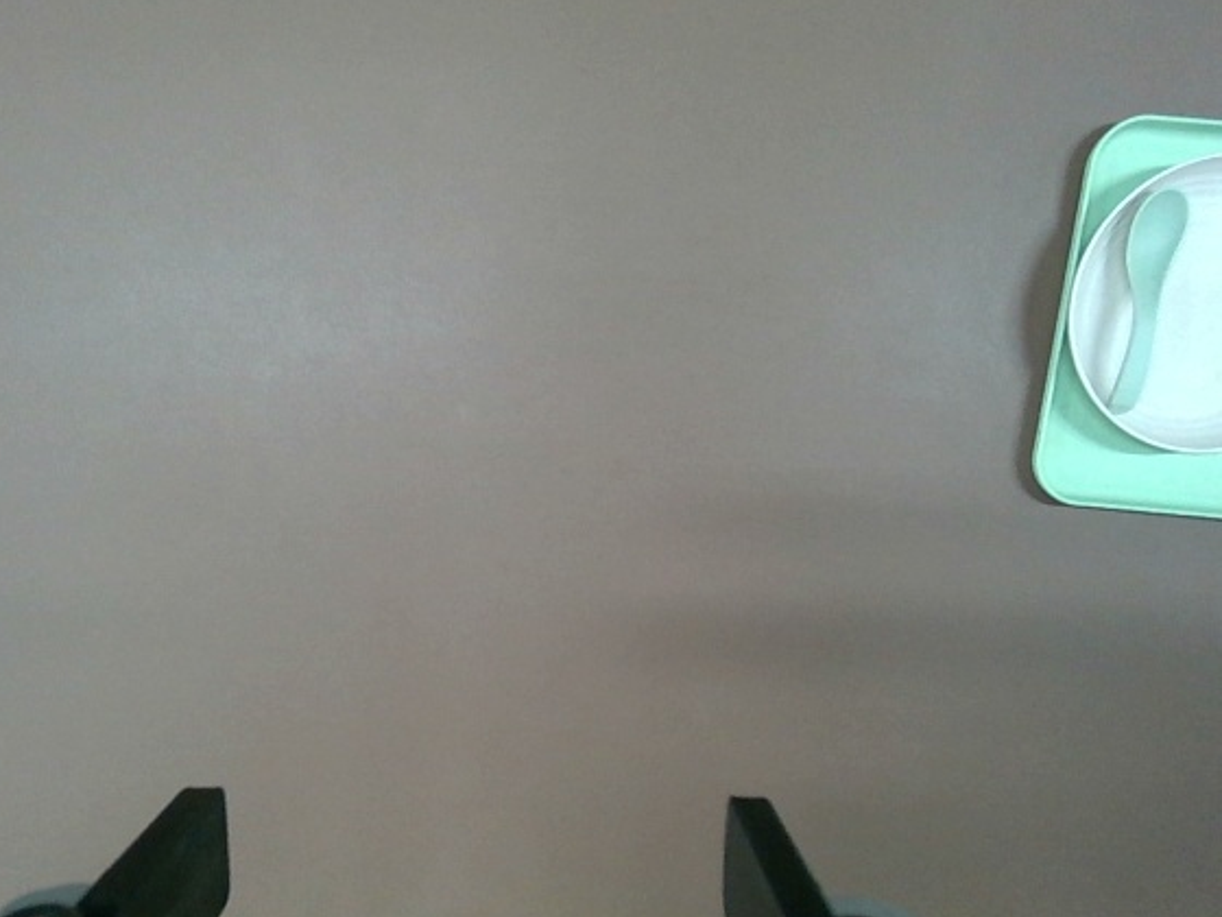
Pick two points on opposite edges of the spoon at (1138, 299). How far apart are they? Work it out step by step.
Real span ≈ 14.8 cm
Opposite edges: (1109, 409), (1168, 188)
Span in pixels = sqrt((1168 - 1109)^2 + (409 - 188)^2) = 229 px
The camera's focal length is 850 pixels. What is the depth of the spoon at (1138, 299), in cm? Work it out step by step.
Depth = focal length * real span / span in pixels = 850 * 14.8 / 229 = 54.9 cm
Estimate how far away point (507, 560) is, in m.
0.634
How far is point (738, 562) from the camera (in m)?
0.629
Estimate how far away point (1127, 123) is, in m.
0.565
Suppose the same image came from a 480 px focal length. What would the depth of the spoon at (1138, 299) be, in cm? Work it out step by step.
Depth = focal length * real span / span in pixels = 480 * 14.8 / 229 = 31.0 cm
